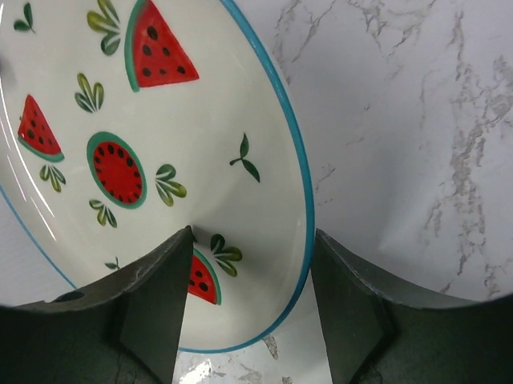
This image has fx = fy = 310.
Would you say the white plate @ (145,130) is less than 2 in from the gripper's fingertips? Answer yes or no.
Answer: no
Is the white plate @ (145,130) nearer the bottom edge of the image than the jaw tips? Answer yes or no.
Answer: no
